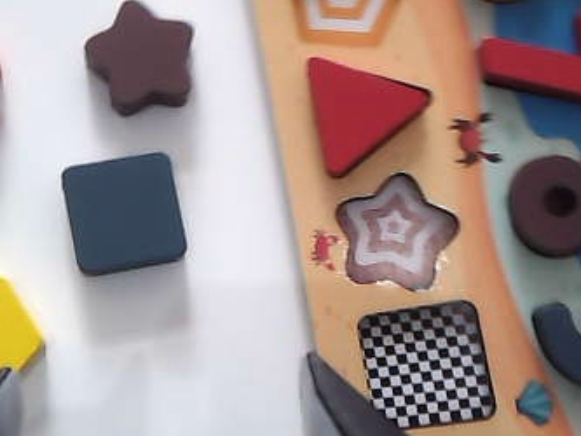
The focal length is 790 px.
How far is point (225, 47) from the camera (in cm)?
26.1
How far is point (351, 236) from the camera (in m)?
0.247
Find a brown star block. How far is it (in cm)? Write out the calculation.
Location: (138, 54)
Edge pixels: (135, 113), (141, 6)
Span in the image = √((141 − 135)² + (113 − 6)²) = 107 px
Physical span ≈ 3.3 cm
Distance from the camera = focal length × physical span ÷ span in the image = 790 × 3.3 ÷ 107 = 24.4 cm
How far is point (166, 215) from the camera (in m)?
0.242
